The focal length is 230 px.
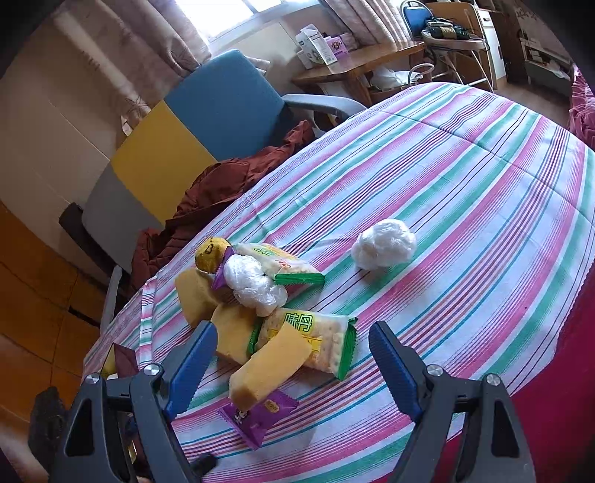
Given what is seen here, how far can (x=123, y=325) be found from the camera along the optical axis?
0.472m

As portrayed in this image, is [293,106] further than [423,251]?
Yes

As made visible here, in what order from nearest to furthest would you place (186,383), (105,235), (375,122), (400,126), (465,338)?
1. (186,383)
2. (465,338)
3. (400,126)
4. (375,122)
5. (105,235)

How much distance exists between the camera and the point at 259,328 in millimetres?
232

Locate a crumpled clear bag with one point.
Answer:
(255,284)

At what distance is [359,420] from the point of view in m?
0.143

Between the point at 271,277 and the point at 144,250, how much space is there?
22.63 inches

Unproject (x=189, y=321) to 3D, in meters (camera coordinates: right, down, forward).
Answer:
(-0.133, 0.080, 0.265)

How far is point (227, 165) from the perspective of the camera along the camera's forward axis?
1.706 feet

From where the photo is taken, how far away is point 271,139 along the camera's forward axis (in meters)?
0.834

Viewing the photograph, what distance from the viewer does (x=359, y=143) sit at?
0.338m

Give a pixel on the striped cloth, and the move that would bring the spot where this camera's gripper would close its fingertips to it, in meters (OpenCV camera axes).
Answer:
[465,193], offset (0.191, -0.109, 0.064)

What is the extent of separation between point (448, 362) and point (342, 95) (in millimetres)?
927

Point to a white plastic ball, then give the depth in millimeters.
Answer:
(385, 243), 185 millimeters

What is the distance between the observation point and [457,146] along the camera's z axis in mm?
228

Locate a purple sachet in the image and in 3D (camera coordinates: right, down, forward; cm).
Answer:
[260, 412], at (-2.7, 13.3, 16.3)

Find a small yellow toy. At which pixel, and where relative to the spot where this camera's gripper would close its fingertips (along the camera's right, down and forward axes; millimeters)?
(212, 253), offset (-105, -44, 155)

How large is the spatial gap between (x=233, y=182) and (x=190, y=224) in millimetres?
152

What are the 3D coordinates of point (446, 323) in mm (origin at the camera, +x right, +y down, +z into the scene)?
(124, 52, 148)

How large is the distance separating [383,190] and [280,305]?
0.188 metres

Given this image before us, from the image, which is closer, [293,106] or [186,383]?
[186,383]

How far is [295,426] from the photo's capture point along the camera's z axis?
16.4 cm
